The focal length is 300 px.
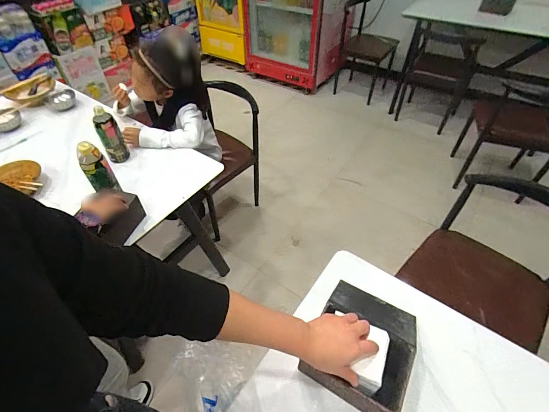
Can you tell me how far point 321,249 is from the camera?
154.4 cm

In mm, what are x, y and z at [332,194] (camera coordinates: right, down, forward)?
(335, -68, 1793)

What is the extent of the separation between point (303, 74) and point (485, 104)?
4.122 ft

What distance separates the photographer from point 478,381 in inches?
23.17

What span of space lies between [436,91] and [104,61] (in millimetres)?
2512

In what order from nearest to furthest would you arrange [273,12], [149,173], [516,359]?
[516,359]
[149,173]
[273,12]

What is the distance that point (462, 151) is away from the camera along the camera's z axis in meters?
1.879

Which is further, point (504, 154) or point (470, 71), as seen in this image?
point (470, 71)

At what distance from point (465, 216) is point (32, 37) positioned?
2.870 metres

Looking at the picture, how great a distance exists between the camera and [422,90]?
228.3cm

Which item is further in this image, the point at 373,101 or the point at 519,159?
the point at 373,101

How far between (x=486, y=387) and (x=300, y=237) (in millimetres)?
1063

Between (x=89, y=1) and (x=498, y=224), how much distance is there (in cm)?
303.6

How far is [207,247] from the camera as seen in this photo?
1.184m

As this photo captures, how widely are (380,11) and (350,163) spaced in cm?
128.0

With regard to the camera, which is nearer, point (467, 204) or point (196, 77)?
point (196, 77)

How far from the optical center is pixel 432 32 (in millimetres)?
2006

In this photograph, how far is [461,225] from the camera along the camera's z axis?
183.6cm

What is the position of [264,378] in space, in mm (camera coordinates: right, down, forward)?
(-19, 320, 578)

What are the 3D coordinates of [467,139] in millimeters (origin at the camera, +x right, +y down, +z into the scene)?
(1150, -400, 1853)

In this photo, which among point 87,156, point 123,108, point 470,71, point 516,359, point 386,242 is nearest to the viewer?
point 516,359

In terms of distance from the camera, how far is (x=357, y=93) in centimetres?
239.8

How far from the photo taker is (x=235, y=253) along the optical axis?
60.46 inches
